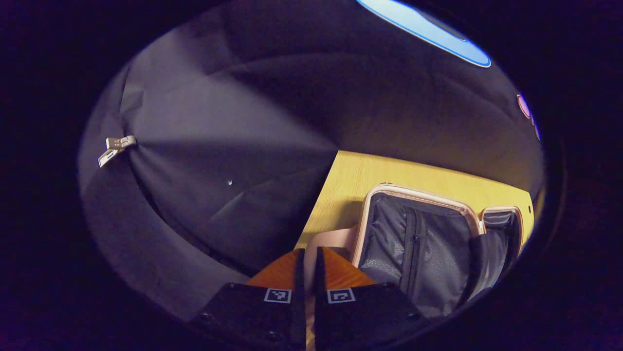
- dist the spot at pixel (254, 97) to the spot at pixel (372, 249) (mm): 348
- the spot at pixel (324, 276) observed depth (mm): 84
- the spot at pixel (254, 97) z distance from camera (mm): 261
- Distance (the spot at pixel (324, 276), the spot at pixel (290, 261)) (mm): 33
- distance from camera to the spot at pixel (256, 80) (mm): 233
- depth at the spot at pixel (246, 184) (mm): 353
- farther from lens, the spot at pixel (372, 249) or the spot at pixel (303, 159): spot at pixel (303, 159)
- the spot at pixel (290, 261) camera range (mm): 105
